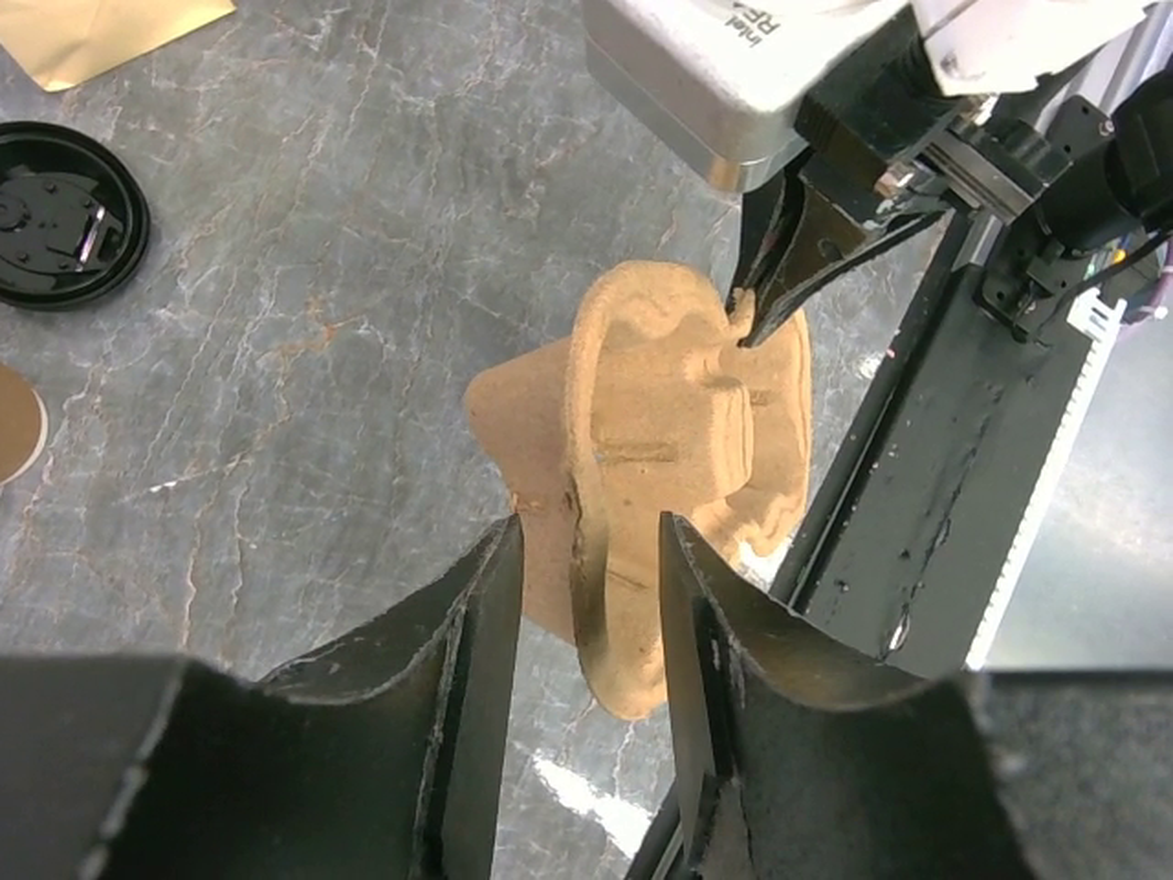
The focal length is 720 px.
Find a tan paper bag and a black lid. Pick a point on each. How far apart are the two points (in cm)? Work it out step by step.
Tan paper bag: at (66, 41), depth ~ 35.4 cm
Black lid: at (76, 219), depth ~ 35.6 cm
Difference in the image plane ~ 8.7 cm
Depth difference = 35.6 - 35.4 = 0.2 cm
Distance = sqrt(difference in the image plane**2 + depth difference**2) = sqrt(8.7**2 + 0.2**2) = 8.7 cm
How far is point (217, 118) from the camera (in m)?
0.40
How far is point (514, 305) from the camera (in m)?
0.42
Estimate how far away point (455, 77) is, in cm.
43.3
